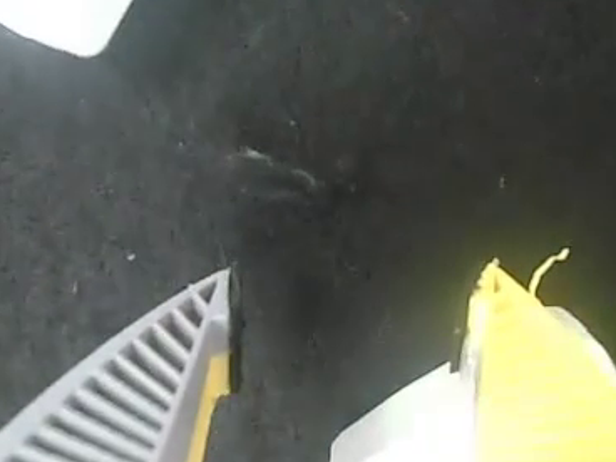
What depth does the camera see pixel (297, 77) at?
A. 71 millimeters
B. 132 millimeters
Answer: B
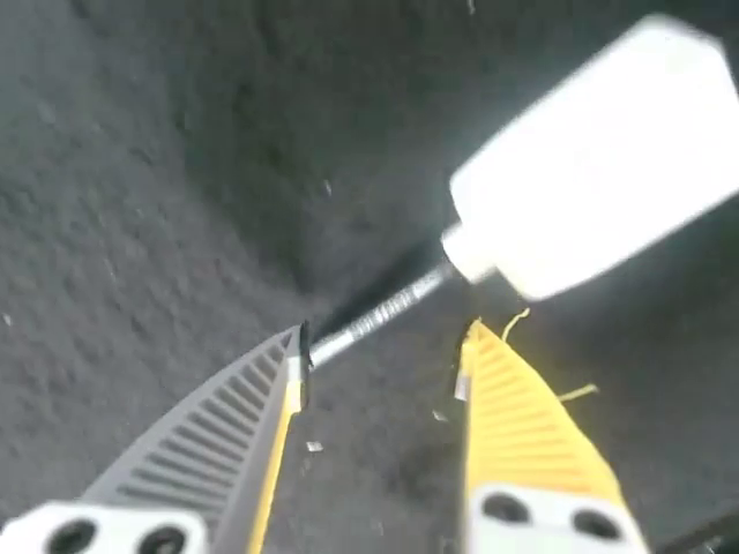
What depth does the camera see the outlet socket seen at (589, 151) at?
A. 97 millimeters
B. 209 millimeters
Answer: A
